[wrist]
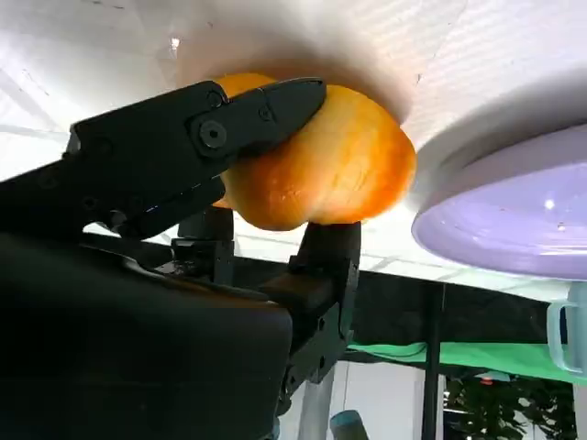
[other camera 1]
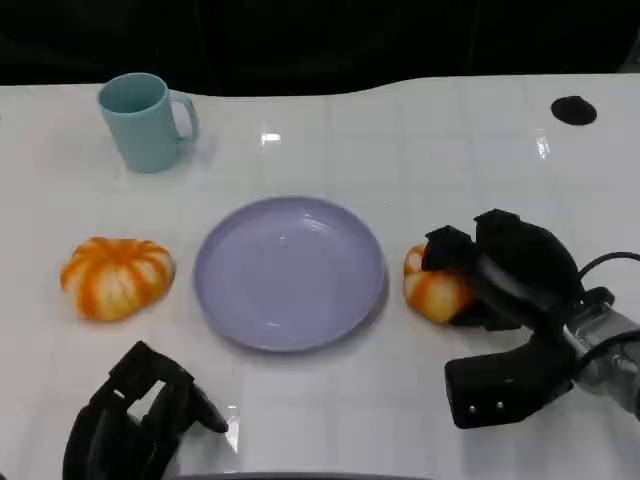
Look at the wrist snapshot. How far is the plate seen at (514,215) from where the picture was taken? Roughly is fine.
23 centimetres

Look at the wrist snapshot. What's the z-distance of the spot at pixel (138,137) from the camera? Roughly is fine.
7 centimetres

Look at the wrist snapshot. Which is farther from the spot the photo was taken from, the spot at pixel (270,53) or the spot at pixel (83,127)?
the spot at pixel (270,53)

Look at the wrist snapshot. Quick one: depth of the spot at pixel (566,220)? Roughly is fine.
23 centimetres

